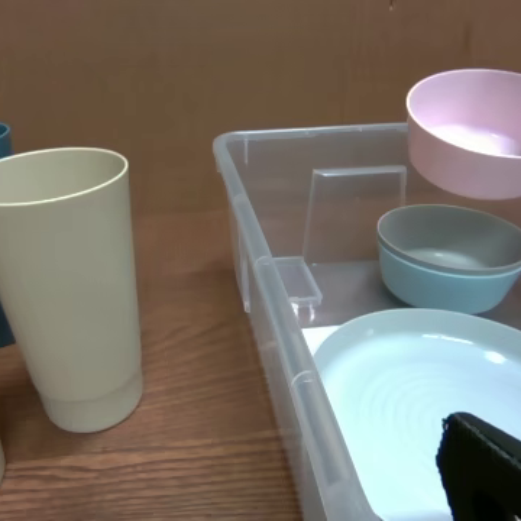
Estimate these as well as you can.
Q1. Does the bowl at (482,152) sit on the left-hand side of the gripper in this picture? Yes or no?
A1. No

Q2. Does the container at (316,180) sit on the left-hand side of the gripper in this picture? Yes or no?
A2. No

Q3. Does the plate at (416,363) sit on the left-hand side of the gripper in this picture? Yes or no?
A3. No

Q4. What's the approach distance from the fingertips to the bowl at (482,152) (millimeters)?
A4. 241mm

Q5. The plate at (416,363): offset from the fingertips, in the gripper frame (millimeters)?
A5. Right 140mm; down 134mm; forward 190mm

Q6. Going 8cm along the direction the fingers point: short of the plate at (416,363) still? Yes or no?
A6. Yes

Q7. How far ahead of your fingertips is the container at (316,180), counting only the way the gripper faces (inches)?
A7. 14.3in

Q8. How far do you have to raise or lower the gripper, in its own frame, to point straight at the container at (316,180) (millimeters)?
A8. Down 54mm

